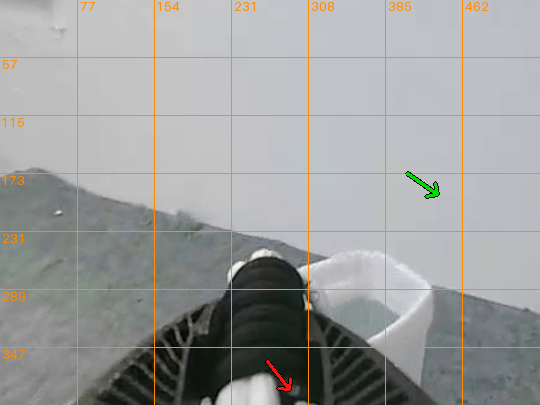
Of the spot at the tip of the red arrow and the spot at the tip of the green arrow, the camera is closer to the spot at the tip of the red arrow.
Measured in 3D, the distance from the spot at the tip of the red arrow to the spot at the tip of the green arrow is forty-two centimetres.
